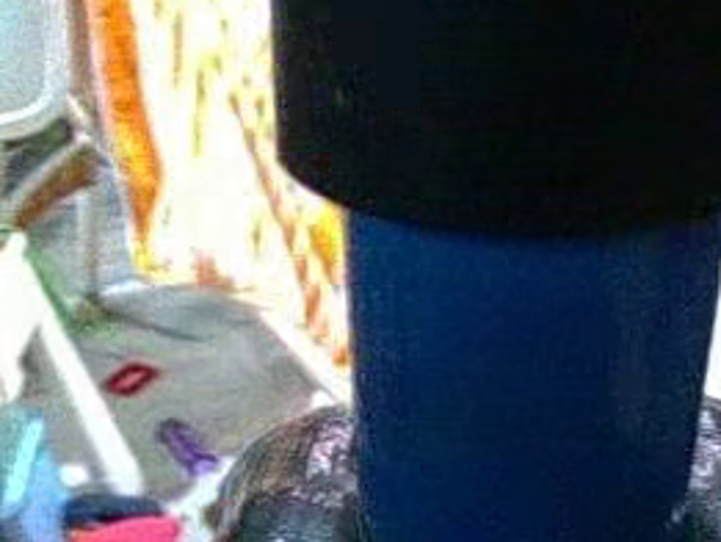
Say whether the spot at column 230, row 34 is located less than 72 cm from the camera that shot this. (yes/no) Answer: no
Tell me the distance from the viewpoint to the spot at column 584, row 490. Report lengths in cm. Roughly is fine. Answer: 6
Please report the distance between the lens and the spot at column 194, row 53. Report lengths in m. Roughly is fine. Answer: 1.43
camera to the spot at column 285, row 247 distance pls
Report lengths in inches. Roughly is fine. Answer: 60
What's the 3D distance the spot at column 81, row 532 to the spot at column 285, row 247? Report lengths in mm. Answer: 455
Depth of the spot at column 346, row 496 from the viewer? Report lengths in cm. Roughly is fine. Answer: 7
